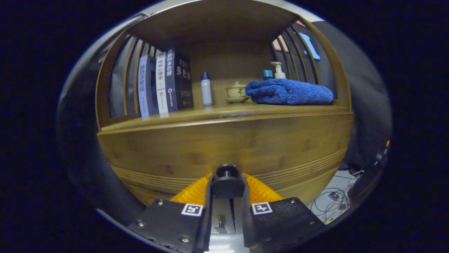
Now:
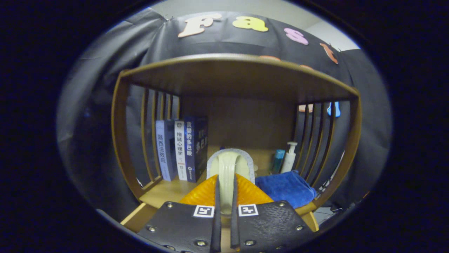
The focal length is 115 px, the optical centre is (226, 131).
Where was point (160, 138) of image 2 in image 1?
[142, 68]
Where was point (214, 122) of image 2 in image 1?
[196, 62]
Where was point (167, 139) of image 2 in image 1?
[149, 70]
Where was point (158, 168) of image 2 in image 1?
[136, 100]
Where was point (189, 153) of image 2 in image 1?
[169, 74]
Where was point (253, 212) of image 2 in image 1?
on the gripper
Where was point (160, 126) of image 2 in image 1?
[144, 59]
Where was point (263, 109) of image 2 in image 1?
[241, 47]
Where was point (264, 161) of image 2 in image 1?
hidden
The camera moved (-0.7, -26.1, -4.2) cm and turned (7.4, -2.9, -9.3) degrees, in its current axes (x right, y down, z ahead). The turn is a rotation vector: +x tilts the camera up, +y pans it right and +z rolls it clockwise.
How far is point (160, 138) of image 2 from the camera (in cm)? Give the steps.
In image 1: (142, 68)
Lens distortion: too large to triangulate
Estimated depth ≈ 31.8 cm
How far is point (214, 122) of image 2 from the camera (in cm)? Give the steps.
In image 1: (196, 62)
Lens distortion: too large to triangulate
Estimated depth ≈ 49.0 cm
